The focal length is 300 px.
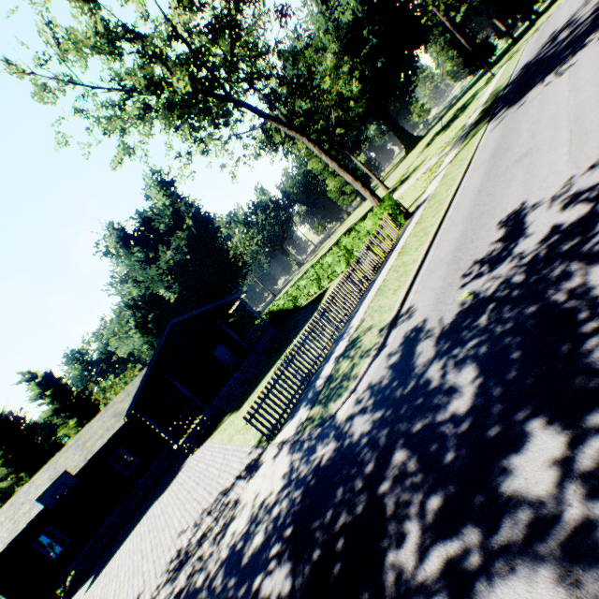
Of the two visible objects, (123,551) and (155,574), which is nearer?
(155,574)

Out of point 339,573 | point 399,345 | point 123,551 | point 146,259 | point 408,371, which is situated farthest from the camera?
point 146,259

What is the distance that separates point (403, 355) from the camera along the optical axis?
703 cm

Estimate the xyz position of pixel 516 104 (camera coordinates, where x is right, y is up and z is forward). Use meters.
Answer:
(12.41, 11.18, 17.16)

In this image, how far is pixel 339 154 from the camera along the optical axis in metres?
74.6

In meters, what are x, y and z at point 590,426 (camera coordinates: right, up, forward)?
(3.00, -1.31, 3.09)

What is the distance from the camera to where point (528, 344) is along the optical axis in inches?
175

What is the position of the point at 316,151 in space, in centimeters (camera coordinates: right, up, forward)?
(114, 975, 1969)

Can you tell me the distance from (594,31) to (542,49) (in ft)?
42.0

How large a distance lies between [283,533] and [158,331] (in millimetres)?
35114

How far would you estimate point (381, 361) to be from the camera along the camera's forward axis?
7680mm

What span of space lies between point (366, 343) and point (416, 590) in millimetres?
6148

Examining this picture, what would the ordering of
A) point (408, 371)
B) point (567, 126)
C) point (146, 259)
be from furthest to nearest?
point (146, 259) → point (567, 126) → point (408, 371)

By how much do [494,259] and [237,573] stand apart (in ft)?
28.4

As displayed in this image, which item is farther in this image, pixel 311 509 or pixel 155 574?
pixel 155 574

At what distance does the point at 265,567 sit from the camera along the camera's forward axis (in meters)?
5.47

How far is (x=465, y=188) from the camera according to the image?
1302cm

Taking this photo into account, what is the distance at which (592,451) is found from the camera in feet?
9.60

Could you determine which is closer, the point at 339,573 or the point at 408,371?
the point at 339,573

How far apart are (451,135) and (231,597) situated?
38.1 meters

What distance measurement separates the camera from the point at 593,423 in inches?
121

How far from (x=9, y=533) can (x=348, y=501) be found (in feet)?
75.1

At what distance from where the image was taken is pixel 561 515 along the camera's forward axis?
9.10ft
